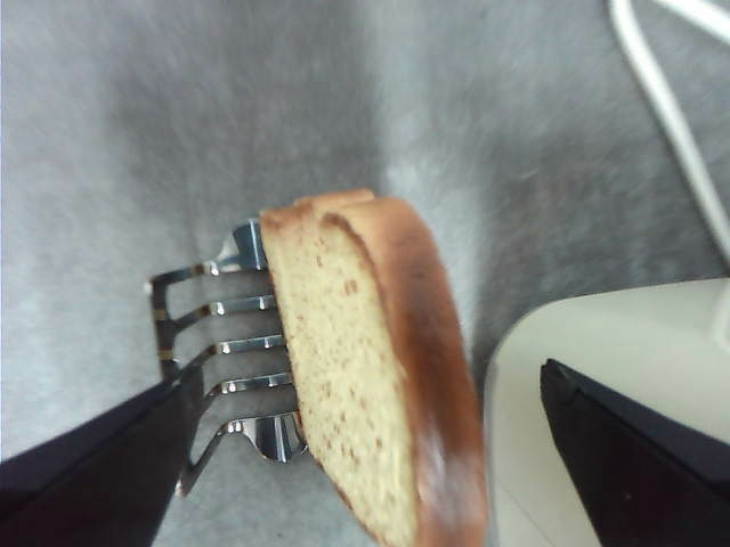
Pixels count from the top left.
Prompt: Tell me how the hand must move, in its own frame, to be at the bread near (x=391, y=422). Roughly is fine.
Response: Right: 0 centimetres; down: 1 centimetre; back: 1 centimetre.

